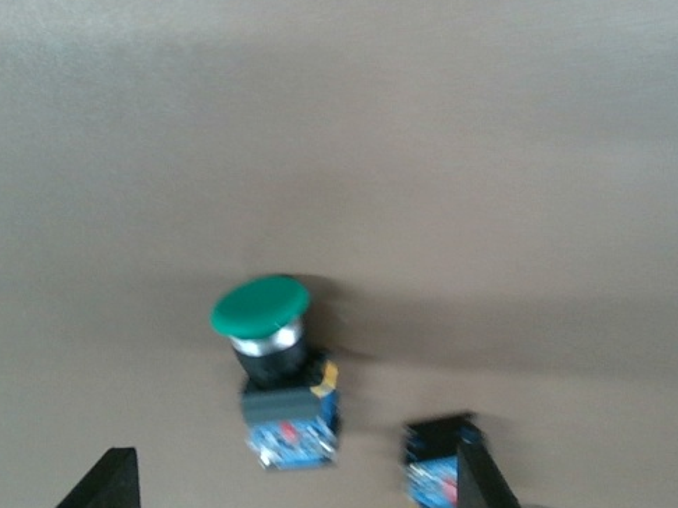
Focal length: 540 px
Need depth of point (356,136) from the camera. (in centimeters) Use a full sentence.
Point (356,136) is at a depth of 20.1 cm.

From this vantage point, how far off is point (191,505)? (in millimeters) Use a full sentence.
The distance between the lens and point (191,505) is 283 mm.

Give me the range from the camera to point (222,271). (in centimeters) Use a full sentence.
The distance from the camera to point (222,271) is 23.0 cm.

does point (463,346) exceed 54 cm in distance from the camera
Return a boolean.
False

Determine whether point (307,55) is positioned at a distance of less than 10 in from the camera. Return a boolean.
True

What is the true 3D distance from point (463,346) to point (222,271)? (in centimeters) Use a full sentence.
Point (463,346) and point (222,271) sit about 10.7 cm from each other.

